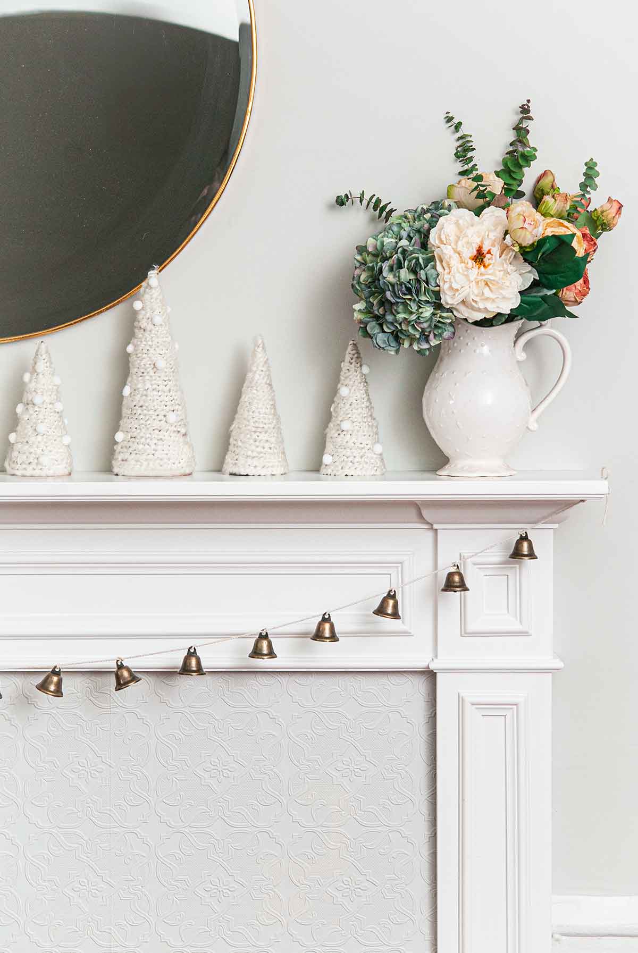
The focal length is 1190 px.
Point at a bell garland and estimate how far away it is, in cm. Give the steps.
Position in the image: (319, 632)
Edges: (0, 694), (563, 508)
Size in the image = sqrt((563 - 0)**2 + (694 - 508)**2) = 593 px
Physical size ~ 82.9 cm
Depth = focal length * physical size / size in the image = 1190 * 82.9 / 593 = 166.4 cm
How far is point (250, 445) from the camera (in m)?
1.69
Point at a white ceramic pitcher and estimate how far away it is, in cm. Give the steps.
Position in the image: (485, 396)
Edges: (456, 474), (513, 322)
Size in the image = sqrt((513 - 456)**2 + (474 - 322)**2) = 162 px
Physical size ~ 22.8 cm
Depth = focal length * physical size / size in the image = 1190 * 22.8 / 162 = 167.5 cm
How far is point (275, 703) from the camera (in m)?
1.76
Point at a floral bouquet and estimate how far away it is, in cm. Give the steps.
Position in the image: (479, 252)
Edges: (355, 306), (616, 200)
Size in the image = sqrt((616 - 355)**2 + (306 - 200)**2) = 282 px
Physical size ~ 38.0 cm
Depth = focal length * physical size / size in the image = 1190 * 38.0 / 282 = 160.4 cm
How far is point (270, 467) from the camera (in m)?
1.69
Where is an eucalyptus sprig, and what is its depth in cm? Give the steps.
Position in the image: (518, 154)
Edges: (509, 197), (527, 99)
Size in the image = sqrt((527 - 509)**2 + (197 - 99)**2) = 100 px
Physical size ~ 14.2 cm
Depth = focal length * physical size / size in the image = 1190 * 14.2 / 100 = 169.0 cm
